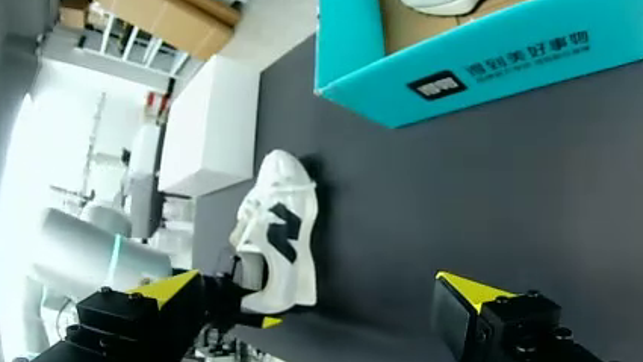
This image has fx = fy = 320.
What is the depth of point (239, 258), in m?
0.455
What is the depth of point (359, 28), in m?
0.466
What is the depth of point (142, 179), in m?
1.899
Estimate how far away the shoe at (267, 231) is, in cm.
52.9
